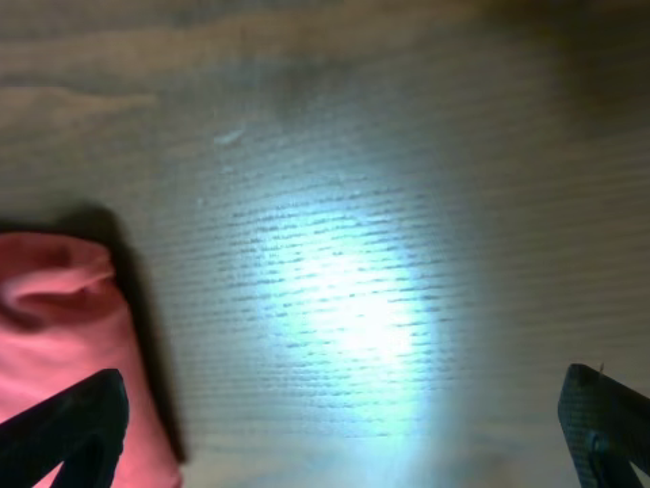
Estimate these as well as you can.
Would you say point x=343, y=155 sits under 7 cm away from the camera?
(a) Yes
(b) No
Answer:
b
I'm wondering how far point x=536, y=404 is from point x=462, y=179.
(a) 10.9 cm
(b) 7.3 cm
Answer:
a
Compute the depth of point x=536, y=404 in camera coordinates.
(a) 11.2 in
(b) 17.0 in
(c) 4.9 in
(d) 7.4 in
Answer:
d
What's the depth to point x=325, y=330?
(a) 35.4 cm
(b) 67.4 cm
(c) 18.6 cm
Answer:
c
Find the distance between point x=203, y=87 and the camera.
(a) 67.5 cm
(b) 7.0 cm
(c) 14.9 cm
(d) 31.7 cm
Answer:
c
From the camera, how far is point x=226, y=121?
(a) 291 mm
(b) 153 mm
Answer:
b
